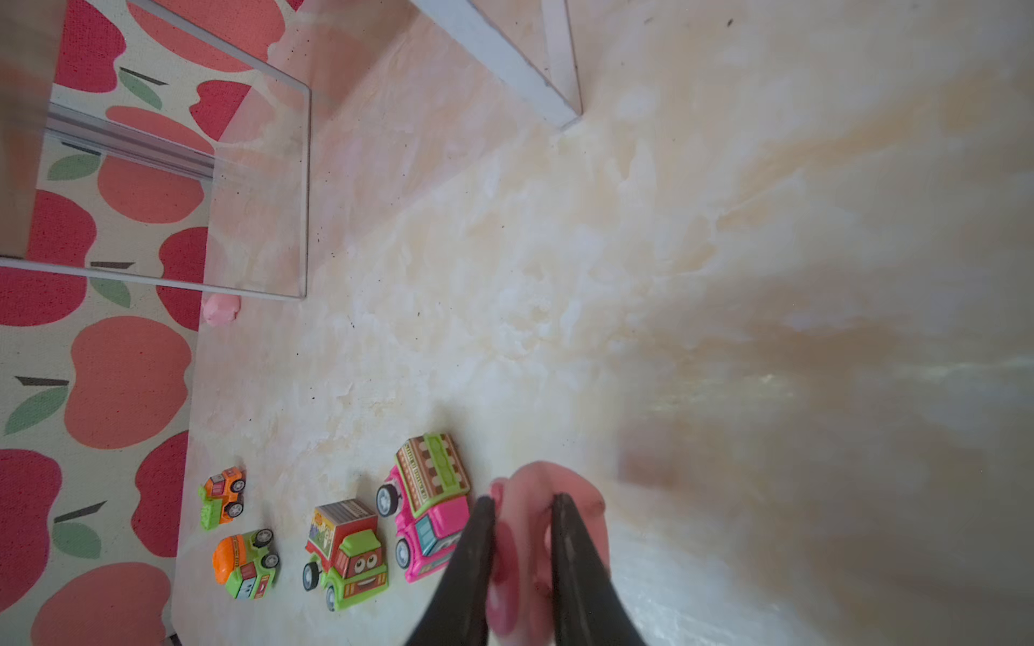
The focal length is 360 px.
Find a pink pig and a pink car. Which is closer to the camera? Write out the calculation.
Pink pig: pixel (518, 604), depth ~ 7.6 cm
Pink car: pixel (425, 487), depth ~ 15.6 cm
Compare the depths: 7.6 < 15.6
Closer: pink pig
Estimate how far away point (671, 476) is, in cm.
11.8
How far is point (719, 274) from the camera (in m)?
0.12
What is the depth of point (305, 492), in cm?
28.9
